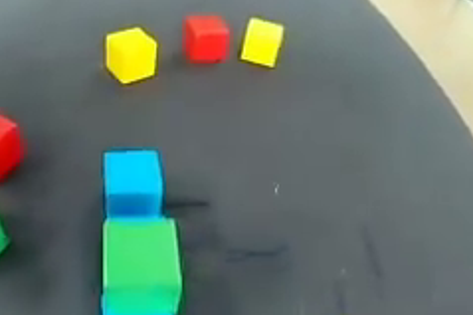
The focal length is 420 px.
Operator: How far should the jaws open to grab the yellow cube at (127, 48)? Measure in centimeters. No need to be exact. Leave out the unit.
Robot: 4
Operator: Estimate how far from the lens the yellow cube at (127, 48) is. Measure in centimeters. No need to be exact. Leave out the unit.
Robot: 30
